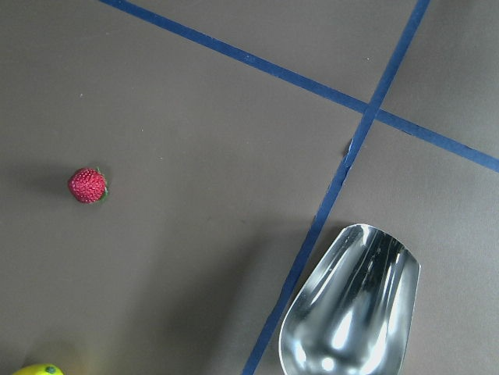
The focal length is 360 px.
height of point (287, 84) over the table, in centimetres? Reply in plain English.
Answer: It's 0.0 cm up.
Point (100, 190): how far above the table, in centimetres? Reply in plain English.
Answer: It's 1.6 cm up.
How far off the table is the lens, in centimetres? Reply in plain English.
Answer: The camera is at 32.6 cm.
